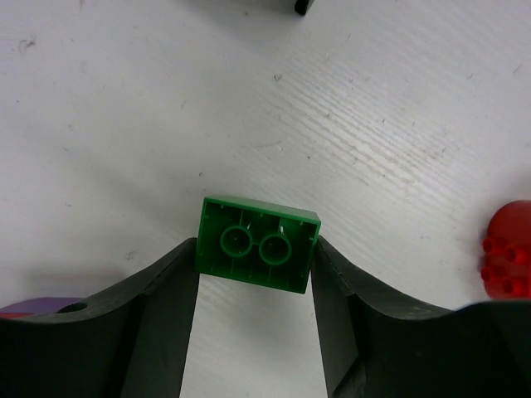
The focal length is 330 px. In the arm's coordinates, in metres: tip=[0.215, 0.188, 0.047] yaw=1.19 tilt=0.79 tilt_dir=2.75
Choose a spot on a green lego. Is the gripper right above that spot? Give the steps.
Green lego: pixel (257, 224)
Going straight down, the gripper lands at: (255, 243)
Error right in the image ≈ 0.002 m
Error up in the image ≈ 0.012 m
Image right, in the arm's axes = (cos(yaw), sin(yaw)) = (cos(1.19), sin(1.19)) = (0.372, 0.928)
Image up, in the arm's axes = (-sin(yaw), cos(yaw)) = (-0.928, 0.372)
Move = error right × image right + error up × image up = 0.002 × (0.372, 0.928) + 0.012 × (-0.928, 0.372) = (-0.010, 0.006) m
New position = tip + move = (0.215, 0.188) + (-0.010, 0.006) = (0.205, 0.194) m
Length of the move = √((-0.010)² + 0.006²) = 0.012 m
Lined up (within 0.02 m)? 0.012 < 0.02, so yes
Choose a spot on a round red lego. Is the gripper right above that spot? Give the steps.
Round red lego: pixel (508, 249)
Going straight down, the gripper lands at: (255, 243)
Error right in the image ≈ 0.125 m
Error up in the image ≈ -0.007 m
Image right, in the arm's axes = (cos(yaw), sin(yaw)) = (cos(1.19), sin(1.19)) = (0.372, 0.928)
Image up, in the arm's axes = (-sin(yaw), cos(yaw)) = (-0.928, 0.372)
Move = error right × image right + error up × image up = 0.125 × (0.372, 0.928) + (-0.007) × (-0.928, 0.372) = (0.053, 0.113) m
New position = tip + move = (0.215, 0.188) + (0.053, 0.113) = (0.268, 0.301) m
Length of the move = √(0.053² + 0.113²) = 0.125 m
Lined up (within 0.02 m)? 0.125 ≥ 0.02, so no
